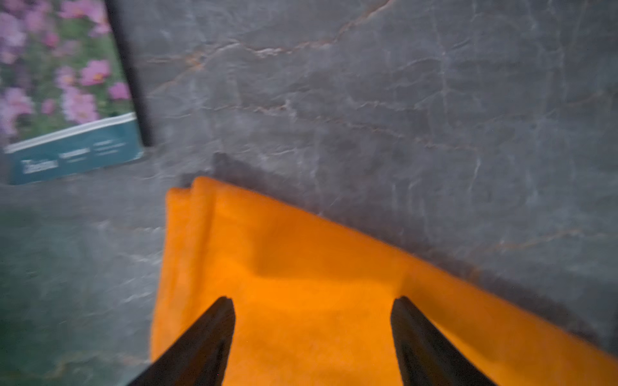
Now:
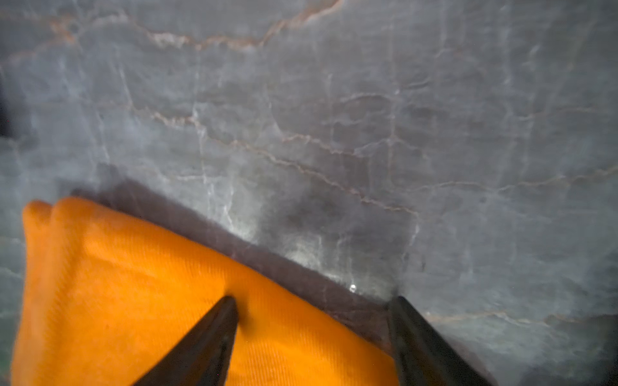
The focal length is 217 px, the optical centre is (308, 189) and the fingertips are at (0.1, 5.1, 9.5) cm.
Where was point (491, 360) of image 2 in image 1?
[576, 283]
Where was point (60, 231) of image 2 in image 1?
[200, 197]
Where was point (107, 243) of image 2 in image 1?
[230, 204]
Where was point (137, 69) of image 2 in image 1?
[245, 77]
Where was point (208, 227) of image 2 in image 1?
[299, 191]
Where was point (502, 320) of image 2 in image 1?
[577, 239]
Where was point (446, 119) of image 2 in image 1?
[488, 65]
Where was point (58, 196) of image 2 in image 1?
[183, 184]
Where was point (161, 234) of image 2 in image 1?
[265, 199]
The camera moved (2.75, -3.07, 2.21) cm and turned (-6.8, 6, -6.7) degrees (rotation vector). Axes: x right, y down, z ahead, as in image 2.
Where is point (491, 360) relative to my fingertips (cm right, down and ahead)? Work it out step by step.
Match in image 1: (576, 283)
Lens distortion: small
With the camera's turn undone = (576, 283) rotated by (6.8, -6, 6.7) degrees = (506, 270)
Shift in y = 270 - 360 = -90 px
Pixels from centre = 270 - 189 = 81 px
Depth = (focal length * move down - pixels from centre * move ahead) / shift = (217 * (-3.07) - 81 * 2.21) / (-90) = (-666.19 - 179.01) / (-90) = -845.2 / (-90) = 9.4 cm
Right of the camera: about 7.9 cm
Down from the camera: about 6.9 cm
Offset = (right, down, depth) - fingertips = (7.9, 6.9, 9.4) - (0.1, 5.1, 9.5) = (7.8, 1.8, -0.1) cm
Between the fingers? no
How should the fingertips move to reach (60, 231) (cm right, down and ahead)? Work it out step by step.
Match in image 1: (200, 197)
Lens distortion: small
With the camera's turn undone = (200, 197) rotated by (6.8, -6, 6.7) degrees = (171, 156)
Shift in x = 171 - 60 = 111 px
Pixels from centre = 171 - 308 = -137 px
Depth = (focal length * move right - pixels from centre * move ahead) / shift = (217 * 2.75 - (-137) * 2.21) / 111 = (596.75 - (-302.77)) / 111 = 899.52 / 111 = 8.1 cm
Right of the camera = (x - centre x) * depth / focal length = (60 - 308) * 8.1 / 217 = -9.3 cm
Down from the camera = (y - centre y) * depth / focal length = (231 - 189) * 8.1 / 217 = 1.6 cm
Offset = (right, down, depth) - fingertips = (-9.3, 1.6, 8.1) - (0.1, 5.1, 9.5) = (-9.4, -3.5, -1.4) cm
Between the fingers? no
